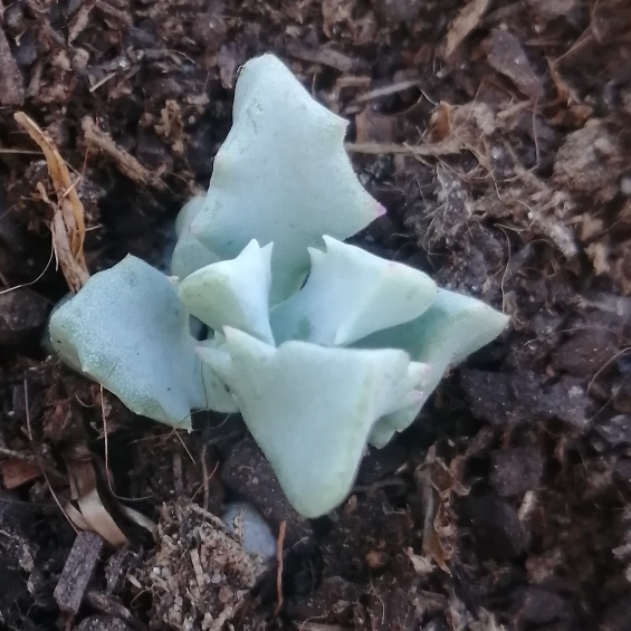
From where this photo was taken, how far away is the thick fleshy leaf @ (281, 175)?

111mm

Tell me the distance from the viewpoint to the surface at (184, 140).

129mm

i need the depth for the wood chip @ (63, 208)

123mm

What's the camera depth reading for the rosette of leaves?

111mm

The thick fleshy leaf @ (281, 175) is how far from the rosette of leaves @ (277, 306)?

13mm

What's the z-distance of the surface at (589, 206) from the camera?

130mm

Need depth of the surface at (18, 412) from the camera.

124mm

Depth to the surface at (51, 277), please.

129mm

